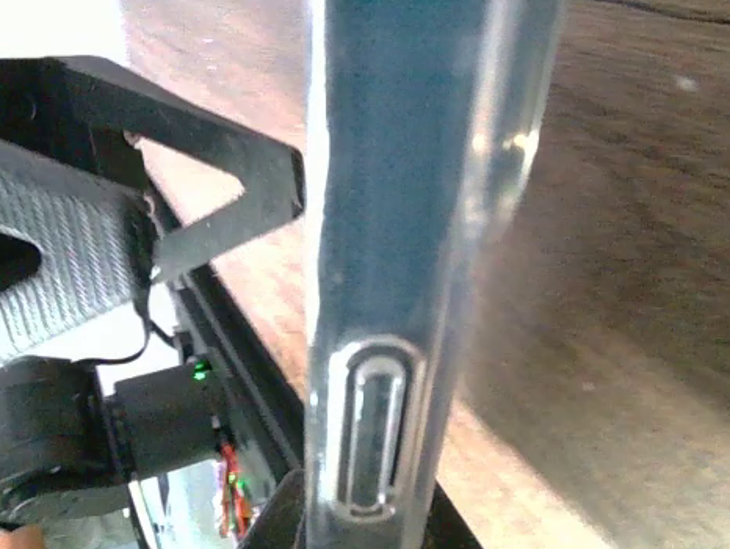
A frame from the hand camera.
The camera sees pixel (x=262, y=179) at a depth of 13 cm.
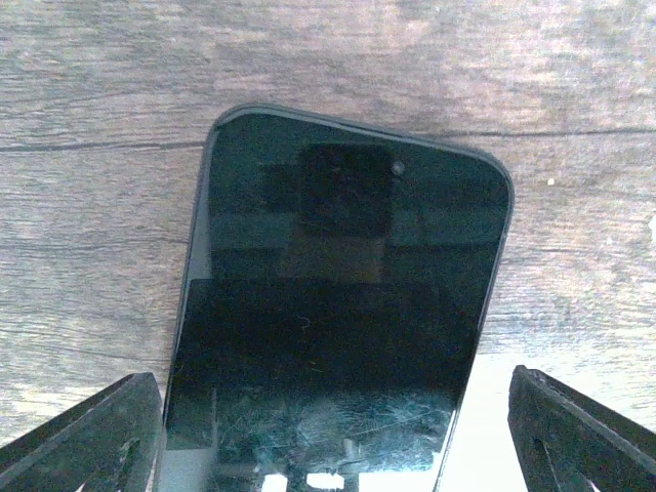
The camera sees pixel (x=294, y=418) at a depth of 10 cm.
